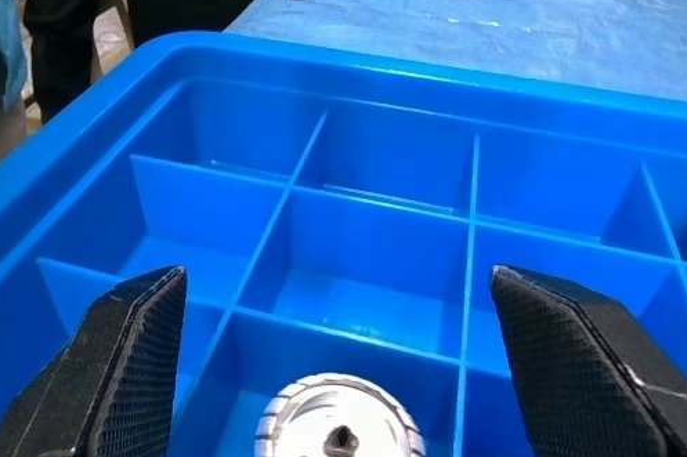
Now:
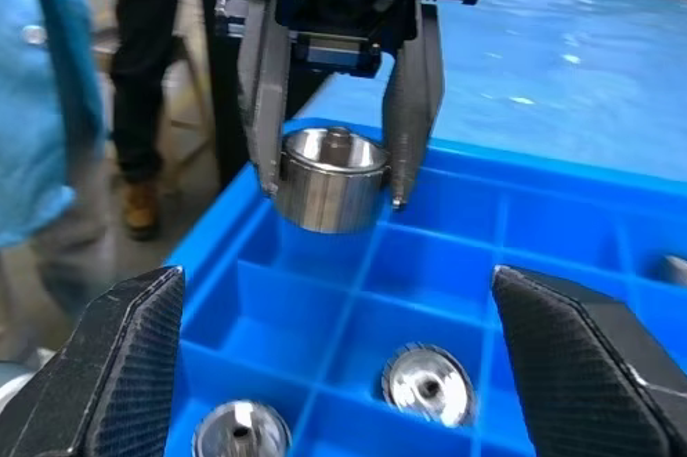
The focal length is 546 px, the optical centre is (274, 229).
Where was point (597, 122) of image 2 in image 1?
[581, 46]
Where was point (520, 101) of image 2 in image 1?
[488, 24]
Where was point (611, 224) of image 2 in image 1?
[631, 173]
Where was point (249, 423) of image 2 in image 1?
out of view
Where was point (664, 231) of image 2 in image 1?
out of view
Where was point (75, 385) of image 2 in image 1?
on the gripper
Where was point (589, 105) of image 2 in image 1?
[569, 27]
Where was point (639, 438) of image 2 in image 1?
on the gripper
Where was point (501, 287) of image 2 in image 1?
on the gripper
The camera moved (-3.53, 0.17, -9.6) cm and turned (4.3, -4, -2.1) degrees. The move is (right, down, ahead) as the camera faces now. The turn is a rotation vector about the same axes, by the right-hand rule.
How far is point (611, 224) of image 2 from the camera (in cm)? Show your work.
Same point in image 1: (631, 173)
Lens distortion: small
Corrected for the turn = (631, 173) rotated by (-4.3, 4, 2.1) degrees = (688, 227)
Disparity in x = 688 - 611 = 77 px
Pixels from centre = 688 - 274 = 414 px
Depth = (focal length * move right - pixels from centre * move ahead) / disparity = (546 * (-3.53) - 414 * (-9.6)) / 77 = (-1927.38 - (-3974.4)) / 77 = 2047.02 / 77 = 26.6 cm
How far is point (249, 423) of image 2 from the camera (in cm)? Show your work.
Same point in image 1: out of view, so can't triangulate
Depth: about 19.2 cm
